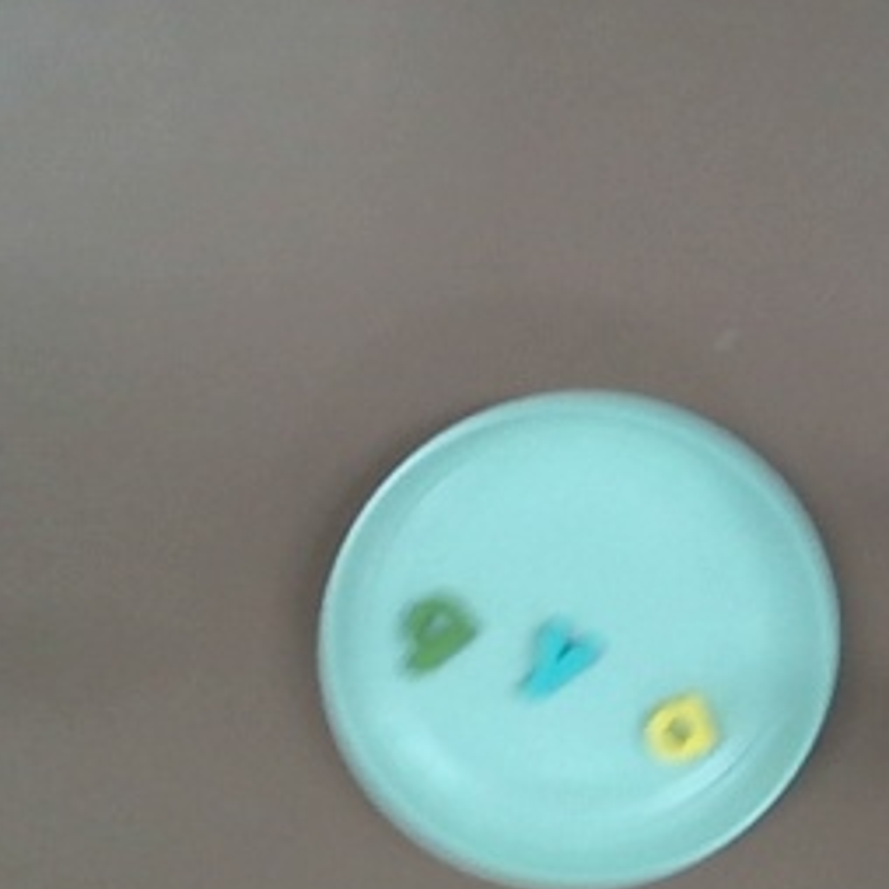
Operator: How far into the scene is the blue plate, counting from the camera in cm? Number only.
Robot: 54.2
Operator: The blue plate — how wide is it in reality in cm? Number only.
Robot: 19.8
